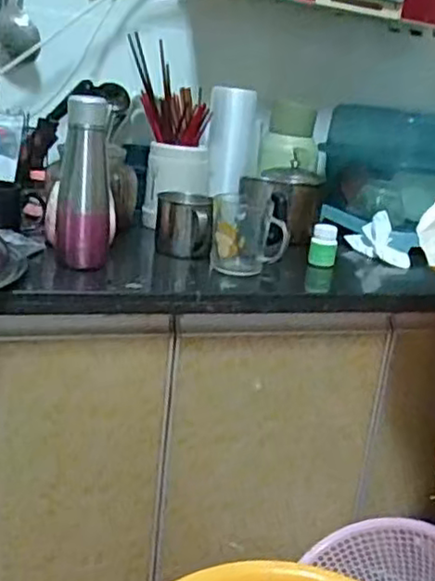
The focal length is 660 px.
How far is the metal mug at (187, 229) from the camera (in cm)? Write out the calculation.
Edge pixels: (184, 192), (184, 259)
Physical size ≈ 10.0 cm
Size in the image = 259 - 192 = 67 px
Distance = focal length · physical size / size in the image = 660 · 10.0 / 67 = 98.5 cm
